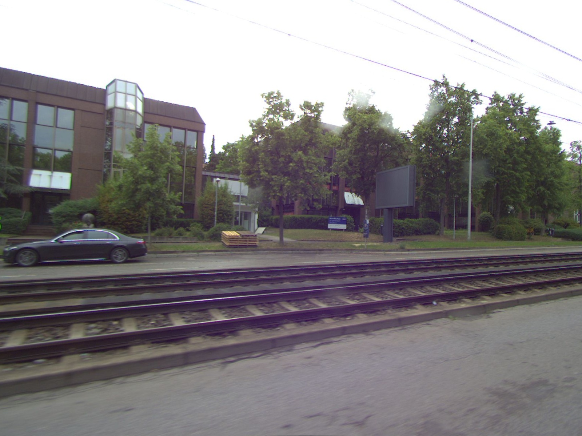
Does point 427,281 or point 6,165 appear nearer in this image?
point 427,281

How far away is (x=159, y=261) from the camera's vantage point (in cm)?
1540

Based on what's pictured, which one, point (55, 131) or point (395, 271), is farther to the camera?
point (55, 131)

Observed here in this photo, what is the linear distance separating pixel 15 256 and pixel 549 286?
17947mm

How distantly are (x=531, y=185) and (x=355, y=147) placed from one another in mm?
28116

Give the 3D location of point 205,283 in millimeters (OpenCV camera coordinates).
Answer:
(-1933, 1438, 8240)

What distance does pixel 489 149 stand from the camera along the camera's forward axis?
3236 cm

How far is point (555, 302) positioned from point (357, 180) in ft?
80.1

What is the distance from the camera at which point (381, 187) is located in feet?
88.1

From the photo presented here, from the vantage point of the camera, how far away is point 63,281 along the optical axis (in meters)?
8.31

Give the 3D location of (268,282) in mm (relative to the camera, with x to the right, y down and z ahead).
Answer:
(-537, 1527, 8889)

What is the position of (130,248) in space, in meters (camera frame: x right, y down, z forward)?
(-7.15, 1.31, 16.38)

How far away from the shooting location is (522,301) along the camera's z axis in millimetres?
6471

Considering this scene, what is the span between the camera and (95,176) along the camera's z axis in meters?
29.3

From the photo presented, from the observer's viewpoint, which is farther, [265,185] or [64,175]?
[64,175]

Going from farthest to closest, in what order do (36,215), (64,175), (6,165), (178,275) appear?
(36,215) > (64,175) > (6,165) > (178,275)

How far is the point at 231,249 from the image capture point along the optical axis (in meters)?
20.9

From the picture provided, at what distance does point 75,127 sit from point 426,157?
1172 inches

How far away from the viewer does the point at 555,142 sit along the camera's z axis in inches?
1633

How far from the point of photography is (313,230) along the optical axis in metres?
30.4

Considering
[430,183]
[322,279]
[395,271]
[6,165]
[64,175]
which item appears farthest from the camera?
[430,183]

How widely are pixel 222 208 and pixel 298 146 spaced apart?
9.15 metres

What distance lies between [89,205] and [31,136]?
8.02 m
